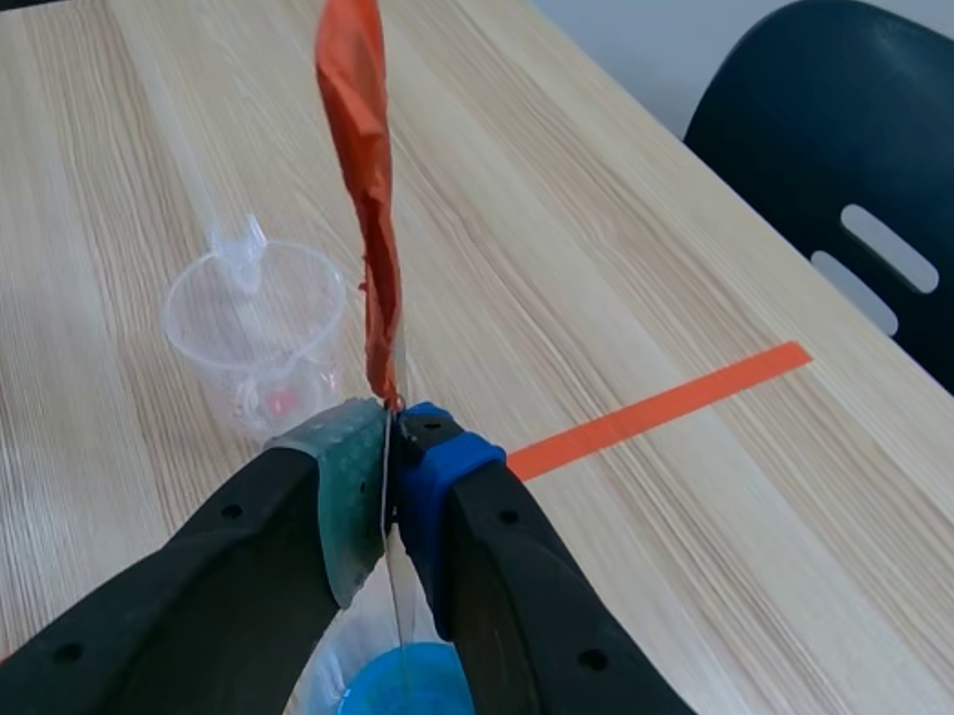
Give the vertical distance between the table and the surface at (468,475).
Approximately 27.3 cm.
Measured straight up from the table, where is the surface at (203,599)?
Approximately 28.8 cm.
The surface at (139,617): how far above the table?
Approximately 29.2 cm.
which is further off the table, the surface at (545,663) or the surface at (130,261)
The surface at (545,663).
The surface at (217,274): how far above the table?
Approximately 7.6 cm.
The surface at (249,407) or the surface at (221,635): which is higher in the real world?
The surface at (221,635).
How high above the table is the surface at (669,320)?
Approximately 0.0 cm.
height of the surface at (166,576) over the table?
Approximately 28.9 cm.
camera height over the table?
Approximately 36.0 cm.
